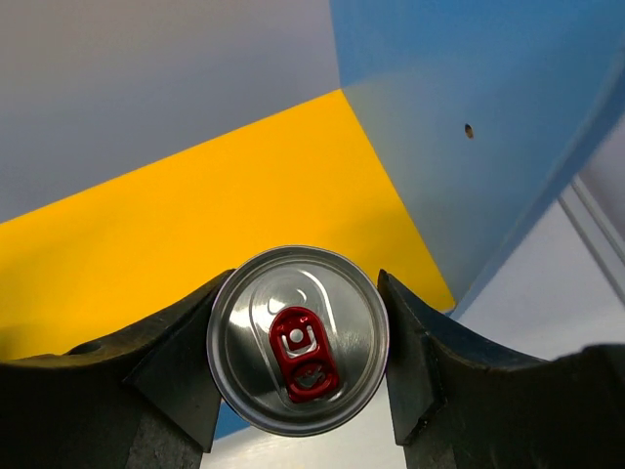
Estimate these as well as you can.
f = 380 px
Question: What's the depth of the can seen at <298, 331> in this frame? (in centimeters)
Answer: Depth: 10.5 cm.

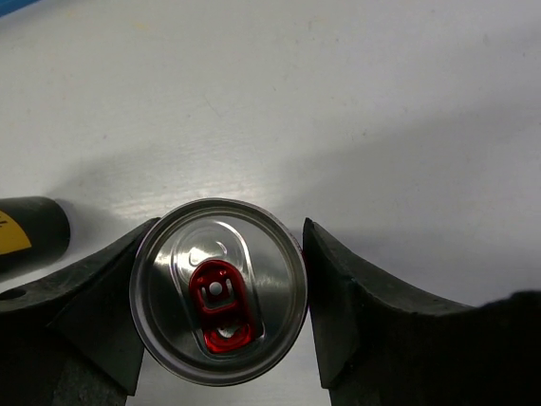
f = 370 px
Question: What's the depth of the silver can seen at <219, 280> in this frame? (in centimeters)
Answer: Depth: 10.5 cm.

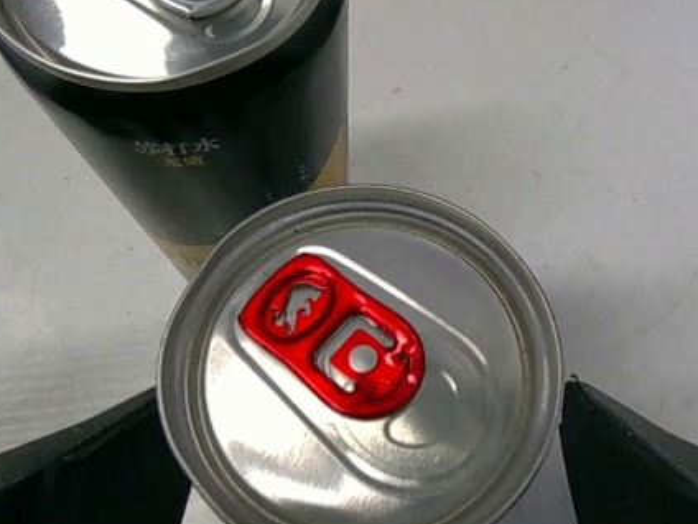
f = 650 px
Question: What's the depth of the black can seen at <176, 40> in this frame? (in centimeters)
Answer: Depth: 8.9 cm.

